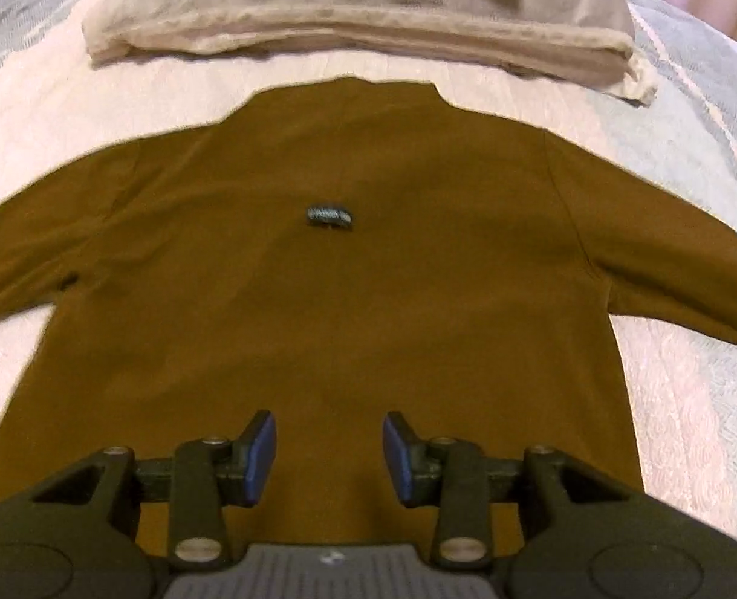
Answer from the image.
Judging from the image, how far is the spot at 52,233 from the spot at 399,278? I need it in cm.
28.0 centimetres
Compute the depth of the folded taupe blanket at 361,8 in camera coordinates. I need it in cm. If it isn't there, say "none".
42.4 centimetres
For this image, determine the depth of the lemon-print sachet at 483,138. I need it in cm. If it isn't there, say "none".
none
